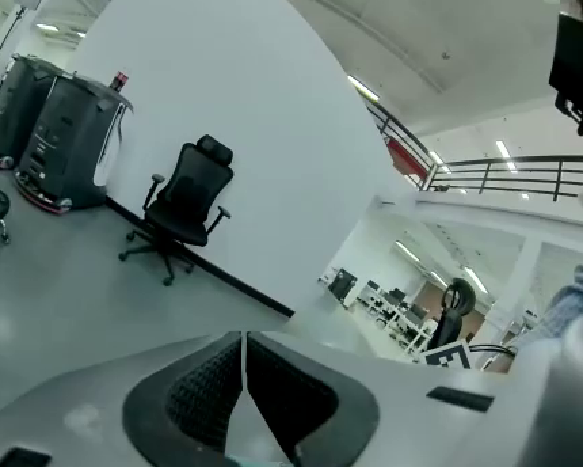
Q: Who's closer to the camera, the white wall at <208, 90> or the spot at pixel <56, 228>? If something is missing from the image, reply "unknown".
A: the spot at pixel <56, 228>
